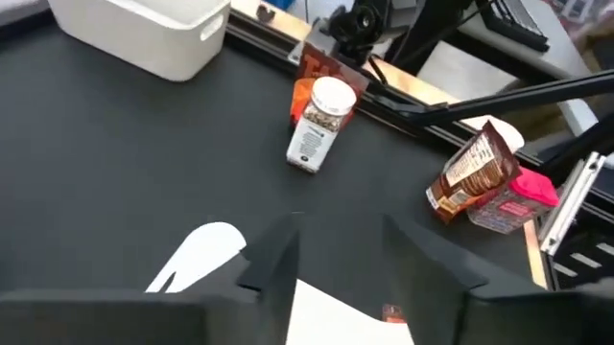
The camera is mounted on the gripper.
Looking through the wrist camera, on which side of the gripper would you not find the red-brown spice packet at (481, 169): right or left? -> left
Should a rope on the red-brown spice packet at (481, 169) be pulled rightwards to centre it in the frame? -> no
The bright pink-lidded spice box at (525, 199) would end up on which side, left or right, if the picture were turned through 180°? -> left
